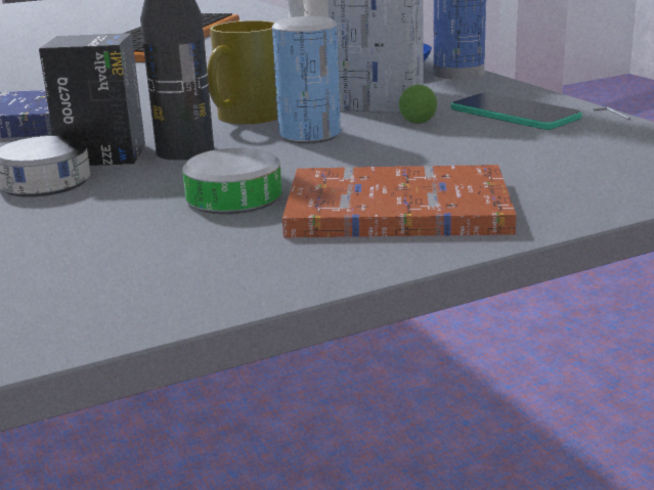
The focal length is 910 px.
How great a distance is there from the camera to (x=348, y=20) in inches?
40.48

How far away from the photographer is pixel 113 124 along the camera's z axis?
2.944 feet

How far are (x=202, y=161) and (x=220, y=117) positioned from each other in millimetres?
262

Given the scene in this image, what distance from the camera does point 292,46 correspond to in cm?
91.3

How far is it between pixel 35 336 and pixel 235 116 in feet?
1.628

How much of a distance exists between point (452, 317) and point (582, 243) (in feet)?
5.700

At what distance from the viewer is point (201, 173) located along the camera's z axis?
0.768 metres

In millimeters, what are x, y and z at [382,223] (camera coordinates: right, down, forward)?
(43, -17, 712)

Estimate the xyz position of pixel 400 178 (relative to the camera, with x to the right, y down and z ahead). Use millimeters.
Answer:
(64, -58, 793)

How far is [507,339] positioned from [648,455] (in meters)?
0.536

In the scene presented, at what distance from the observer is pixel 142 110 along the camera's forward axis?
1108 millimetres

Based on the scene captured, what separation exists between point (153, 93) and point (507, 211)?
0.387 metres

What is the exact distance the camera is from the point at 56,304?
629 millimetres

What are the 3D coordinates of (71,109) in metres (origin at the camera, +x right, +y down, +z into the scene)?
(-0.249, -0.131, 0.891)

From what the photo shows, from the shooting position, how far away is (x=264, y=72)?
3.335 ft

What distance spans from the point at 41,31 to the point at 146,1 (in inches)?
34.82

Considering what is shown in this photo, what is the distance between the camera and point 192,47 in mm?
884

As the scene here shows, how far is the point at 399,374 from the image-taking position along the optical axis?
2.167m
